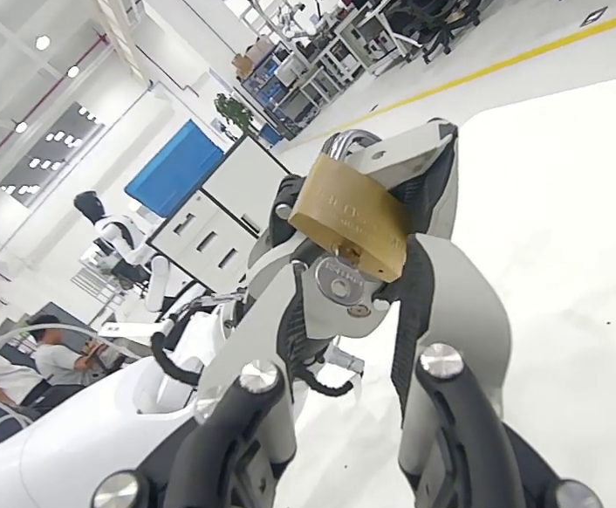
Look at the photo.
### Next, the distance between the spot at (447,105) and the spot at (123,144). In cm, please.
510.9 cm.

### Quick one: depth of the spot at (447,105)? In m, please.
2.822 m.

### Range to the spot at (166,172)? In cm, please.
194.3 cm.

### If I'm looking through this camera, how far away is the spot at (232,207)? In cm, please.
197.1 cm.

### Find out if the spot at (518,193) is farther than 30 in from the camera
No.

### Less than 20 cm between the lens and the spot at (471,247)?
No.

